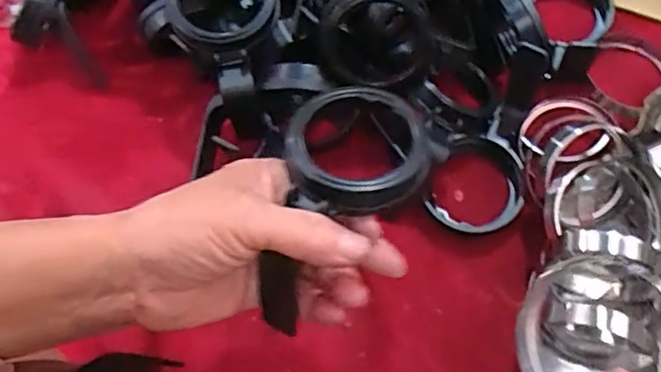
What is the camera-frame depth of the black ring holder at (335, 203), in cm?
31.0
